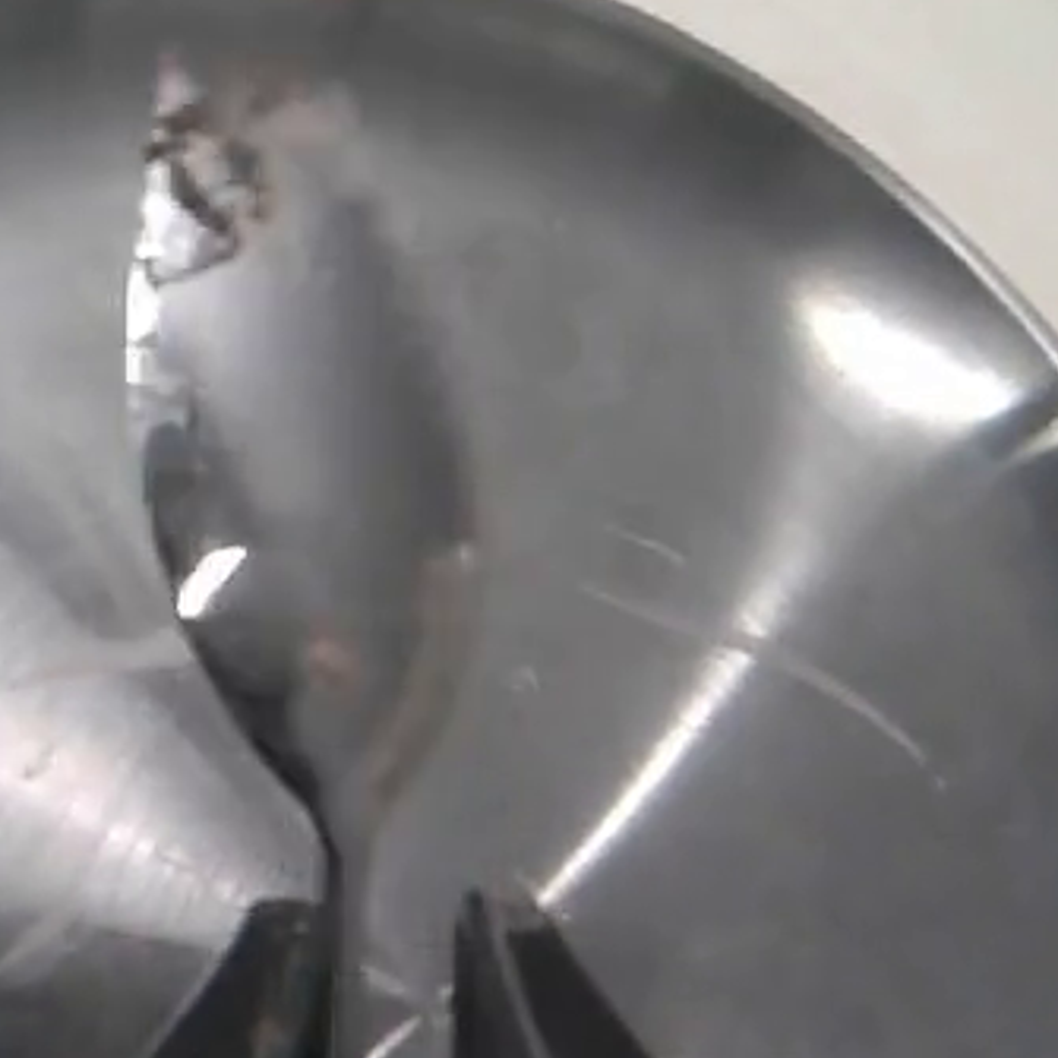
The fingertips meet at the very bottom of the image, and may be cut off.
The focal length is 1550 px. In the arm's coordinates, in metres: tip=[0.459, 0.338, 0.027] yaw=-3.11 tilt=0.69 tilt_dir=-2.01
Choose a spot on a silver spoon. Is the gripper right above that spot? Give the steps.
Silver spoon: pixel (307, 519)
Spot straight below the gripper: (232, 1005)
Offset right in the image ≈ 0.007 m
Offset up in the image ≈ 0.055 m
Image right, in the arm's axes = (cos(yaw), sin(yaw)) = (cos(-3.11), sin(-3.11)) = (-1.000, -0.032)
Image up, in the arm's axes = (-sin(yaw), cos(yaw)) = (0.032, -1.000)
Move = offset right × image right + offset up × image up = 0.007 × (-1.000, -0.032) + 0.055 × (0.032, -1.000) = (-0.005, -0.055) m
Target = tip + move = (0.459, 0.338) + (-0.005, -0.055) = (0.454, 0.283) m
Length of the move = √((-0.005)² + (-0.055)²) = 0.055 m
Lined up (within 0.02 m)? 0.055 ≥ 0.02, so no
